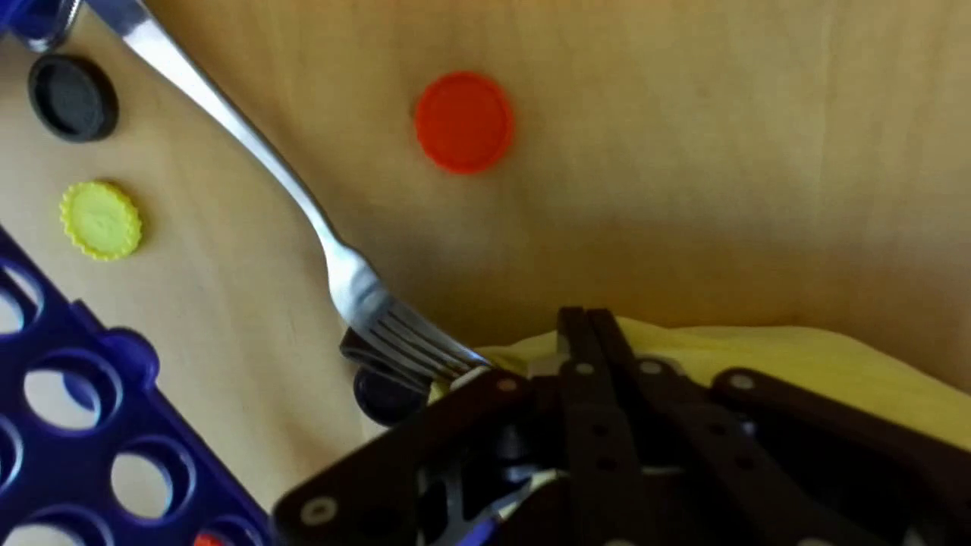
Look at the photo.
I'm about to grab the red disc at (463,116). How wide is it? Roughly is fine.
3 cm
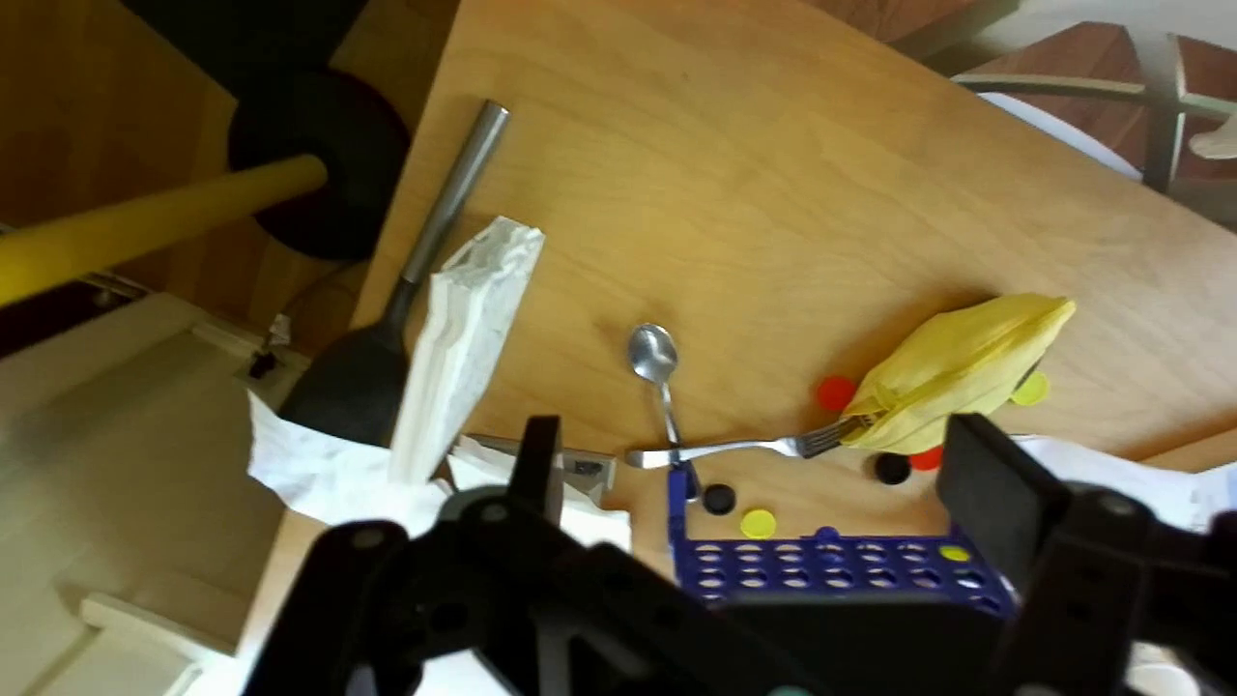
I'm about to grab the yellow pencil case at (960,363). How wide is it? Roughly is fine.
9 cm
